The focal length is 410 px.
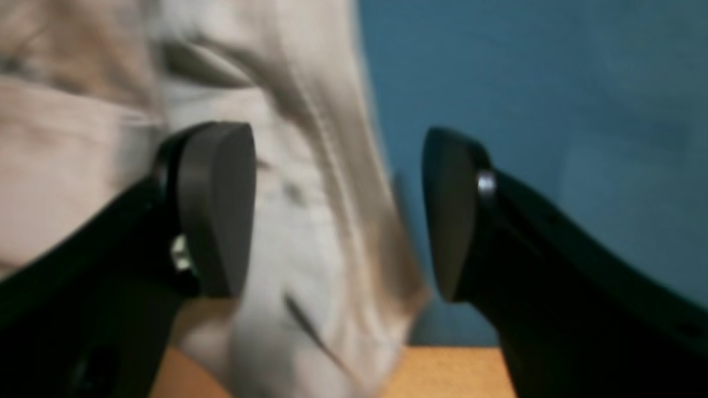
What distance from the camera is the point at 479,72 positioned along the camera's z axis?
0.13m

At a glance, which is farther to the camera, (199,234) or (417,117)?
(417,117)

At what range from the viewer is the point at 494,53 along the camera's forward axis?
4.94 inches

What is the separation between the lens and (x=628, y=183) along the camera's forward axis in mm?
124

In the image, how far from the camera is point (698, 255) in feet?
0.41

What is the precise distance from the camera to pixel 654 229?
0.409ft

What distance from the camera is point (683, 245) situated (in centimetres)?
12.4

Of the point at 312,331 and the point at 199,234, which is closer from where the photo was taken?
the point at 199,234

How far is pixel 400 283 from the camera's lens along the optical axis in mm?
136

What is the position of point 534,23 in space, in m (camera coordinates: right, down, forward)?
(0.054, -0.053, 0.122)

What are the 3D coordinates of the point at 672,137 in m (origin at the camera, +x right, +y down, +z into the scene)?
(0.091, -0.018, 0.120)

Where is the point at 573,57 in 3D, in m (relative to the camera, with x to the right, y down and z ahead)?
(0.065, -0.042, 0.121)

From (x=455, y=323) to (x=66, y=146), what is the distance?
141 mm

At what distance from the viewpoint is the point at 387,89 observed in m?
0.13

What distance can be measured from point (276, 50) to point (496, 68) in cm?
6.7

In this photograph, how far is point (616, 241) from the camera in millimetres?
127

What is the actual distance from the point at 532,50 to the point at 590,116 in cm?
2.6

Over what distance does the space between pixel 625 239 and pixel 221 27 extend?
0.14 m

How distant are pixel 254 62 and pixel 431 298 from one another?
0.10 meters

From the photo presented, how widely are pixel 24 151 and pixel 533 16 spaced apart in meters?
0.17
